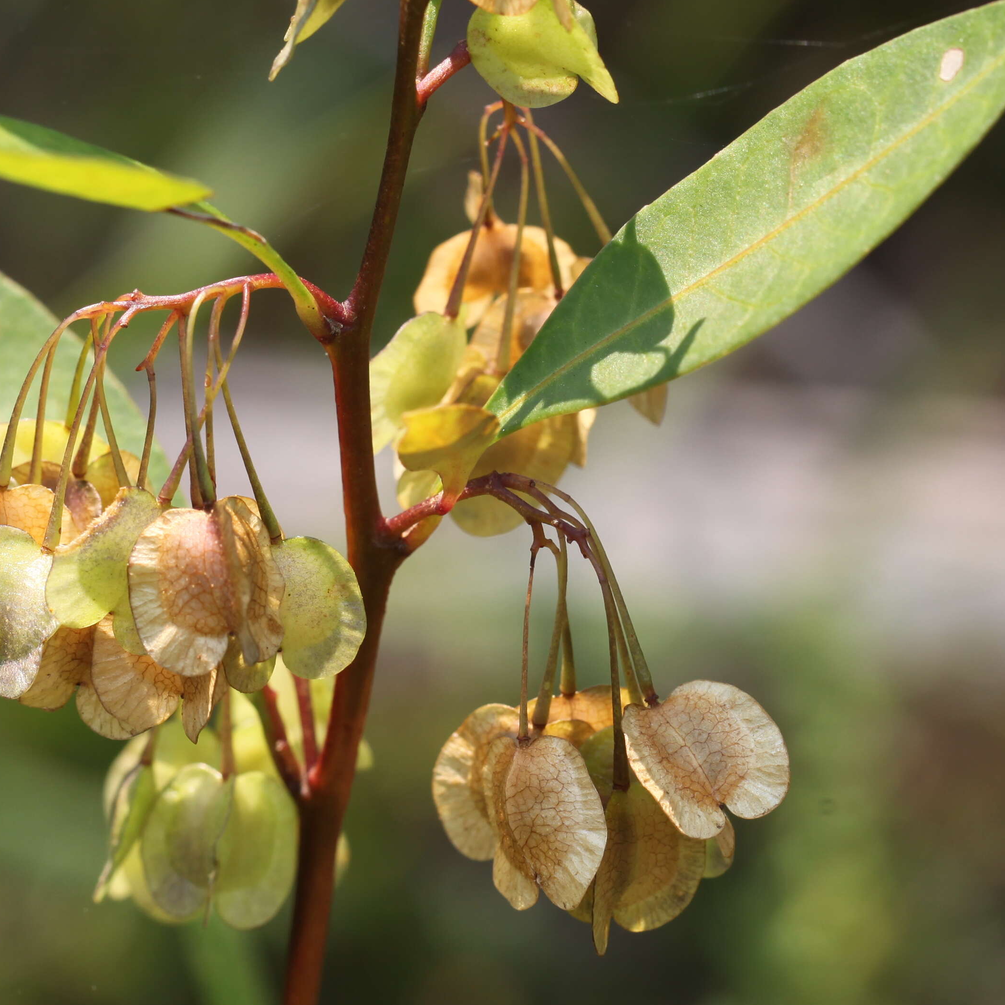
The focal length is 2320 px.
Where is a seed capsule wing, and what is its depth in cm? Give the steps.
Pixel: (551, 816)
Endpoints: (534, 739), (569, 907)
Size in pixels = √((569 - 534)² + (907 - 739)²) = 172 px
Real size ≈ 1.6 cm
Distance = focal length · real size / size in pixels = 2320 · 1.6 / 172 = 21.6 cm
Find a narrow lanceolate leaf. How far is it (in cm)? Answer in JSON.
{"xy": [783, 208], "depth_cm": 21.5}
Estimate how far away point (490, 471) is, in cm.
23.5
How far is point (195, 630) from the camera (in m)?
0.207
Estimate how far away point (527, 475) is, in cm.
23.6
